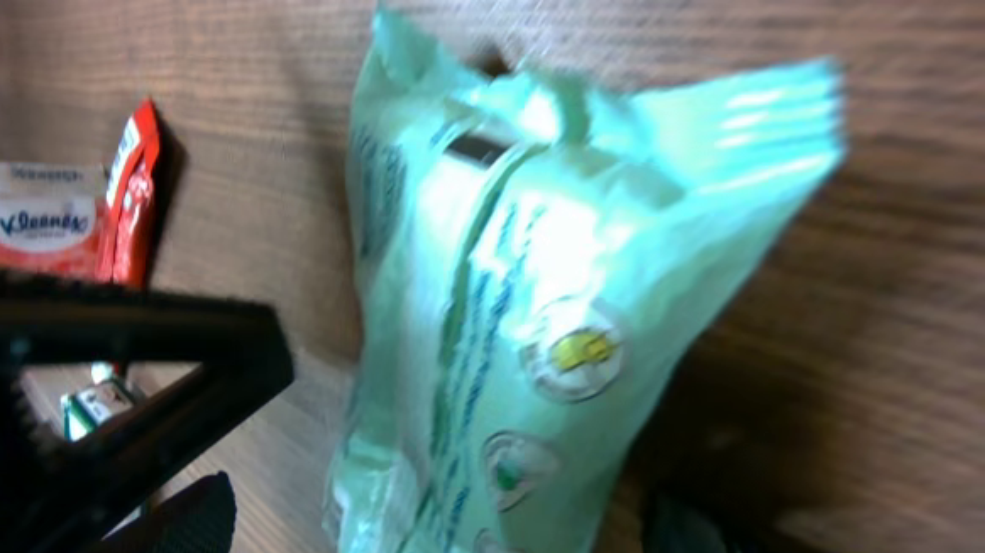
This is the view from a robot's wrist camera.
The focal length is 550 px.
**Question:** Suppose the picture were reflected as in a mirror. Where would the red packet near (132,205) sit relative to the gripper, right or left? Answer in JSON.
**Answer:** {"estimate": "right"}

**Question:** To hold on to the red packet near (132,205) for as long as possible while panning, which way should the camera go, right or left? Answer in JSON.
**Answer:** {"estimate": "left"}

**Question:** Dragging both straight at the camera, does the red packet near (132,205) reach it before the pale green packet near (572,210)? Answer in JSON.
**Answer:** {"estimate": "no"}

